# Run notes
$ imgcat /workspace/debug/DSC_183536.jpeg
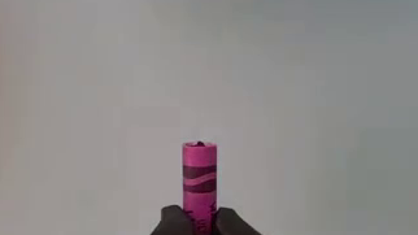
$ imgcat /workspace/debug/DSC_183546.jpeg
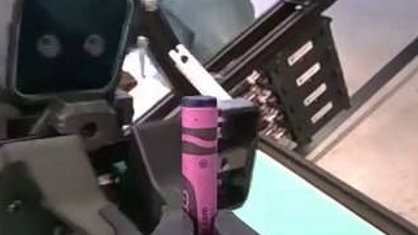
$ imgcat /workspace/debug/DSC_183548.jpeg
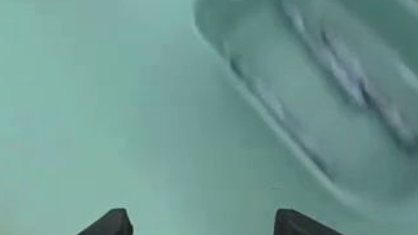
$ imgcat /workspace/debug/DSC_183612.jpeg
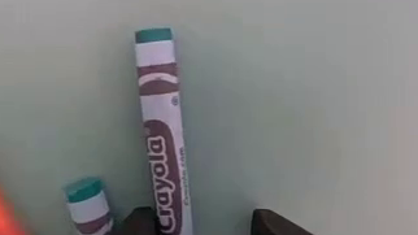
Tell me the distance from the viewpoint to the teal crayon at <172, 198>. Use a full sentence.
The picture puts the teal crayon at <172, 198> at a depth of 9.2 centimetres.
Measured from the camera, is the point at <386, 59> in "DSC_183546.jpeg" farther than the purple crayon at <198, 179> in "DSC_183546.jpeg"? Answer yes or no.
yes
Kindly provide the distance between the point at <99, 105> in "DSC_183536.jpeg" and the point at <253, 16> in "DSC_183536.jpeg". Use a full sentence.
Measured in 3D, the distance from the point at <99, 105> in "DSC_183536.jpeg" to the point at <253, 16> in "DSC_183536.jpeg" is 10.4 centimetres.
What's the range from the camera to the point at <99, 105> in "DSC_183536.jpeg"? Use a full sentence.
The camera is separated from the point at <99, 105> in "DSC_183536.jpeg" by 25.4 centimetres.
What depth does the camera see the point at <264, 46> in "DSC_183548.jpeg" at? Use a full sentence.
The picture puts the point at <264, 46> in "DSC_183548.jpeg" at a depth of 29.1 centimetres.
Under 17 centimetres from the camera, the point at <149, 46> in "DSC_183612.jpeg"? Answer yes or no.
yes
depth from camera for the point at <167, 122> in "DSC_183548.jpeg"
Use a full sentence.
The depth of the point at <167, 122> in "DSC_183548.jpeg" is 28.5 centimetres.
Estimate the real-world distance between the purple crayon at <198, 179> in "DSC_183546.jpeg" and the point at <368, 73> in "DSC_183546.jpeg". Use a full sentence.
Measured point to point, the purple crayon at <198, 179> in "DSC_183546.jpeg" and the point at <368, 73> in "DSC_183546.jpeg" are 184.9 centimetres apart.
